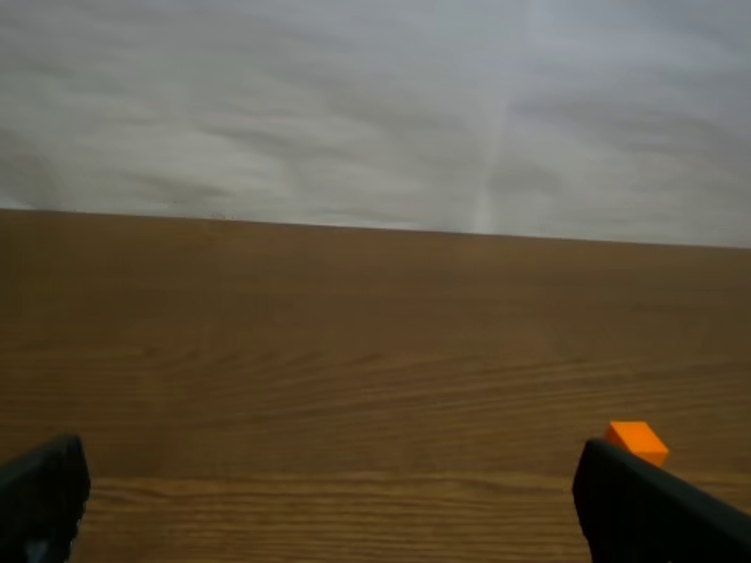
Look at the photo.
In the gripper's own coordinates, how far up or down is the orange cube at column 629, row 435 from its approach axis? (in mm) Down by 161 mm
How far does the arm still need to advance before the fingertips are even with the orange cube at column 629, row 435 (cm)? 19.0 cm
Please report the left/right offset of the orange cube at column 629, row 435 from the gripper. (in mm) Right by 186 mm
